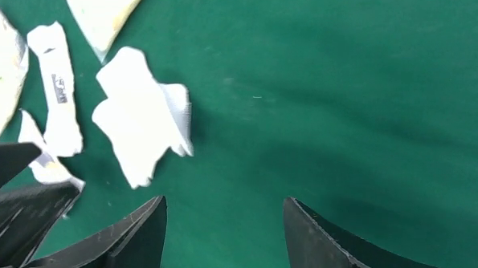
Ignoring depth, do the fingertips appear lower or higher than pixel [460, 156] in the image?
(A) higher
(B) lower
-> B
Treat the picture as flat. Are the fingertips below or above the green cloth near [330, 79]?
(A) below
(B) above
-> A
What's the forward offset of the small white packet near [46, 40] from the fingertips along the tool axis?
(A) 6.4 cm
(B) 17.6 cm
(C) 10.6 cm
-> B
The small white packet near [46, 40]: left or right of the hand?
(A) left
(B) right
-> A
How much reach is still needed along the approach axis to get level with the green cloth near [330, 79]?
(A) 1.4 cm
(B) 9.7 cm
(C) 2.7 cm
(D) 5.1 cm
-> D
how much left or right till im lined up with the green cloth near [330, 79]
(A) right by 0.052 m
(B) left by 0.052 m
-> A
